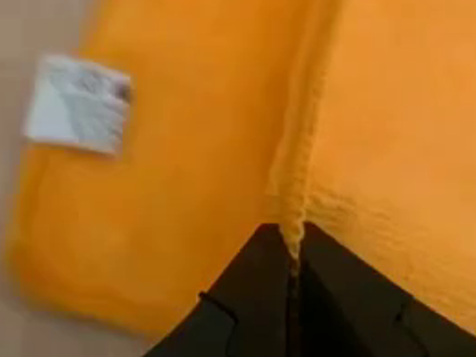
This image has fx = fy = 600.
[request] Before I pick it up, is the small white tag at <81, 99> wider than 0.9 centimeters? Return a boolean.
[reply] True
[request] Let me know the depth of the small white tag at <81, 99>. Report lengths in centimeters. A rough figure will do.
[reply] 14 centimeters from the camera.
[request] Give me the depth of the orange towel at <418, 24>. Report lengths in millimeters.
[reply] About 172 millimeters from the camera.
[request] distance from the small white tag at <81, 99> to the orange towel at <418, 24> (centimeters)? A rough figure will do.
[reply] Best guess: 10 centimeters.
